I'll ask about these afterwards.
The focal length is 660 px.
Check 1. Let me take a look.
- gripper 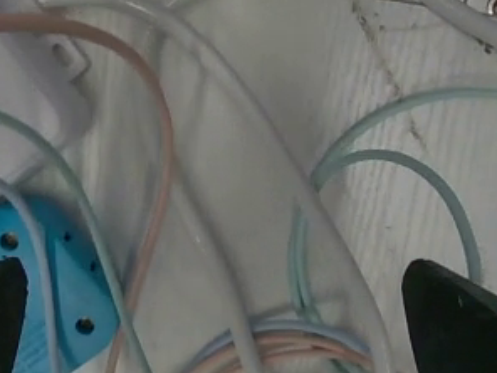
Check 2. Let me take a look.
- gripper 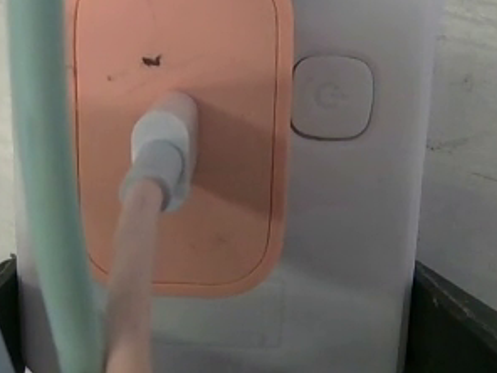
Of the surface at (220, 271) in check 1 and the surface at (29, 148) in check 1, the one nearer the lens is the surface at (29, 148) in check 1.
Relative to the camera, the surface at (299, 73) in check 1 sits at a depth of 21.3 cm.
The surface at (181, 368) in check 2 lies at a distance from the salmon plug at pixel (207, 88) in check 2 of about 5.6 cm.
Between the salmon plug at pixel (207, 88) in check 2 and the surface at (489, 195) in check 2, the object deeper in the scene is the surface at (489, 195) in check 2.
